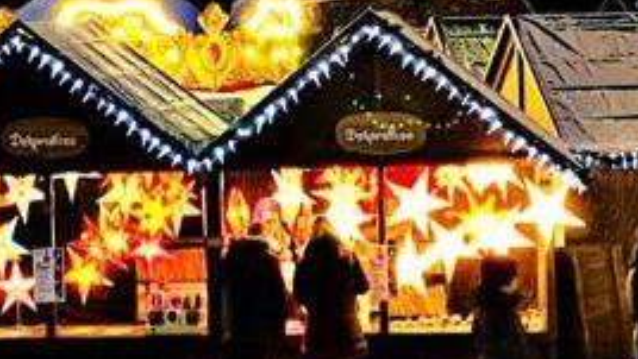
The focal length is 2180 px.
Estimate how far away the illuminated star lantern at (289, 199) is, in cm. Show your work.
Opposite edges: (290, 168), (290, 223)
Physical size ≈ 39.6 cm
Size in pixels = 223 - 168 = 55 px
Depth = focal length · physical size / size in pixels = 2180 · 39.6 / 55 = 1569.6 cm
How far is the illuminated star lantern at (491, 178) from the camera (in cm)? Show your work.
Opposite edges: (462, 176), (515, 175)
Physical size ≈ 37.7 cm
Size in pixels = √((515 - 462)² + (176 - 175)²) = 53 px
Depth = focal length · physical size / size in pixels = 2180 · 37.7 / 53 = 1550.7 cm
